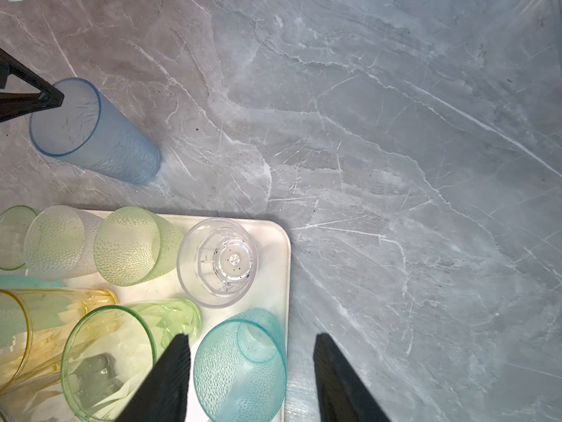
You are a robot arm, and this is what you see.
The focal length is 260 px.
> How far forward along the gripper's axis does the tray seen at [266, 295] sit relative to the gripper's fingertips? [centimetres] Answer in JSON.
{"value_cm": 18.4}
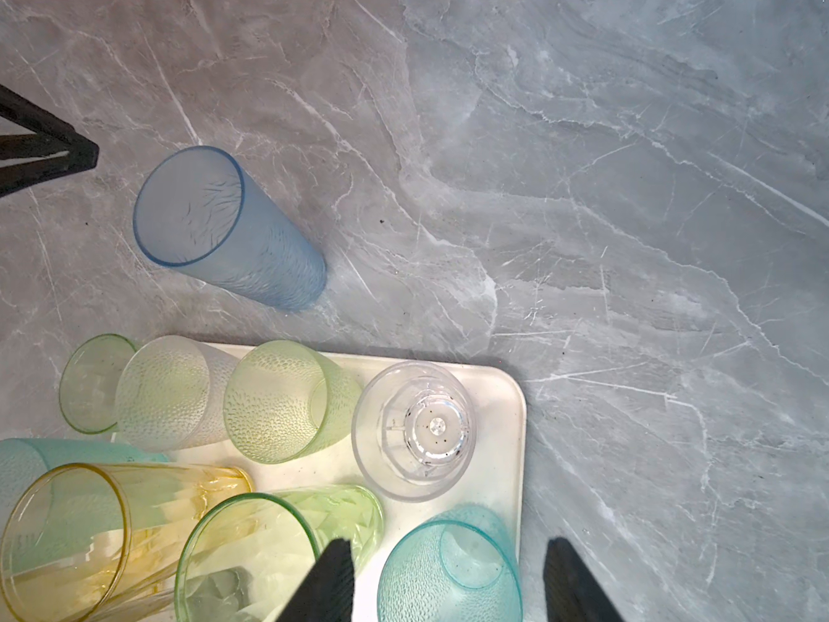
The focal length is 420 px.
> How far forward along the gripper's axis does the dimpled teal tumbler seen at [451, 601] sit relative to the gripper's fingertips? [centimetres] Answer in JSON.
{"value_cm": 7.7}
